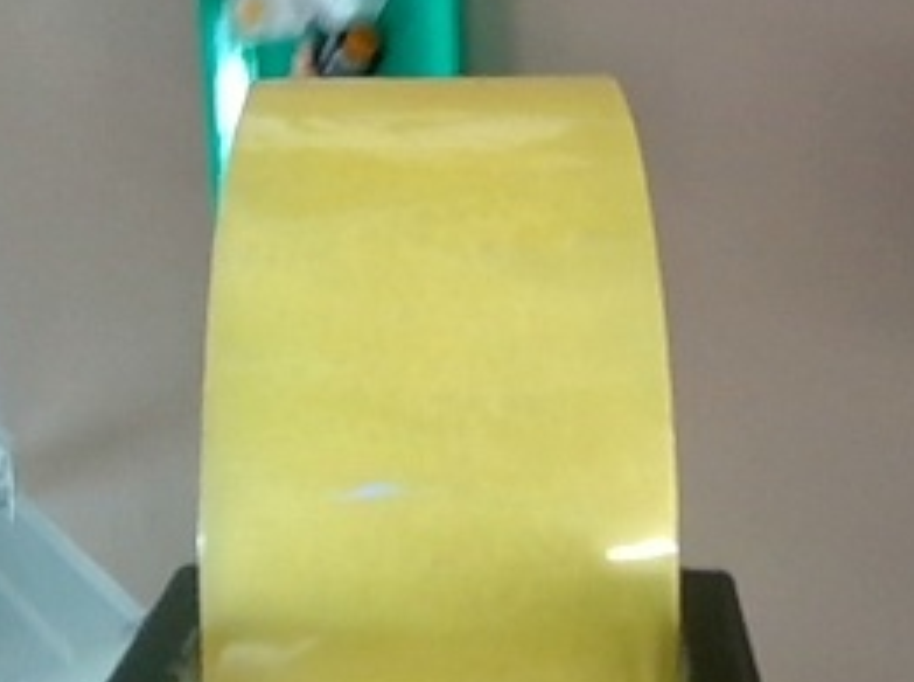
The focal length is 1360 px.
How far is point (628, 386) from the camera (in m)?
0.146
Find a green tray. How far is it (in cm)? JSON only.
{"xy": [421, 22], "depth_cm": 78.8}
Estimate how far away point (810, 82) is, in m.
0.612
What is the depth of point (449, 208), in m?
0.158
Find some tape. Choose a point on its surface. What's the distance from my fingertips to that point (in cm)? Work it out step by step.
Where the fingertips would meet: pixel (462, 645), depth: about 16.4 cm
Tape: pixel (439, 424), depth: about 14.4 cm
Ahead = object depth - fingertip depth = 14.4 - 16.4 = -2.0 cm
Right of the fingertips: about -0.1 cm
Down from the fingertips: about -3.1 cm
Distance = sqrt(ahead^2 + right^2 + down^2) = sqrt((-2.0)^2 + (-0.1)^2 + (-3.1)^2) = 3.7 cm
